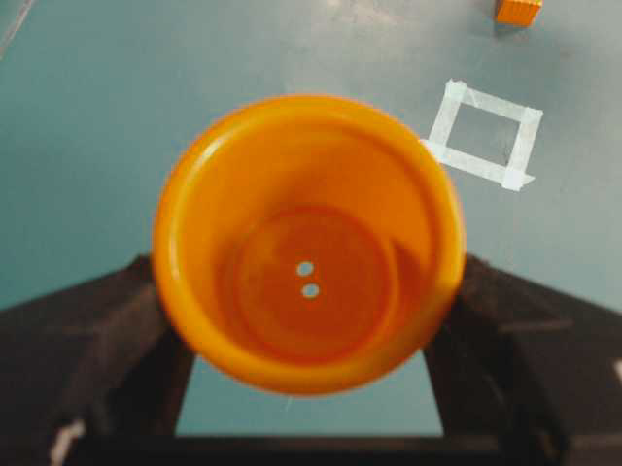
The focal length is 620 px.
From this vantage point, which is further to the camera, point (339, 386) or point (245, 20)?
point (245, 20)

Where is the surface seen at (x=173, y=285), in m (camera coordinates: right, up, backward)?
(-0.023, -0.010, -0.113)

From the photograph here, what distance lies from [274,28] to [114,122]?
125mm

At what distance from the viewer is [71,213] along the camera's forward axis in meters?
0.39

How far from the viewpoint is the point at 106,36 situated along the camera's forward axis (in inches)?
16.37

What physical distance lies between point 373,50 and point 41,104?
0.22m

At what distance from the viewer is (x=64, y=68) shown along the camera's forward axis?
0.41 m

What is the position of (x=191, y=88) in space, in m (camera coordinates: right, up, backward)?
(-0.071, 0.093, -0.408)

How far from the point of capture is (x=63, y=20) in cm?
41.8

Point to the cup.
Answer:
(309, 241)

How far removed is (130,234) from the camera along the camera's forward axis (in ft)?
1.26

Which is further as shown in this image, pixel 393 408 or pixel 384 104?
pixel 384 104

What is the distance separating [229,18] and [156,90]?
2.81 inches

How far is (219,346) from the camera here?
111 mm

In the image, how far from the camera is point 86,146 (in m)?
0.40

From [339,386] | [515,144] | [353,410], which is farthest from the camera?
[515,144]

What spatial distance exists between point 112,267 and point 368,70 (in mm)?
210

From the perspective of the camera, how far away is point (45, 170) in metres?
0.39
